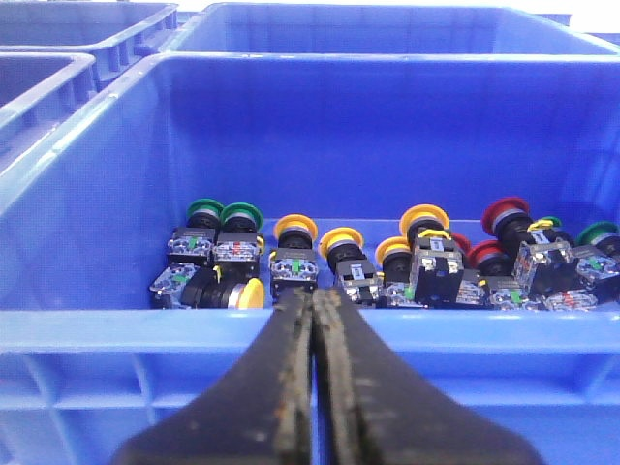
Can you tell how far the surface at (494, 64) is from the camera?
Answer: Roughly 15.4 inches.
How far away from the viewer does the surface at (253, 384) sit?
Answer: Approximately 2.8 inches.
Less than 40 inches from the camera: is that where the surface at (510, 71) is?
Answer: yes
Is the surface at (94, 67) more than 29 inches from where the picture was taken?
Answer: no
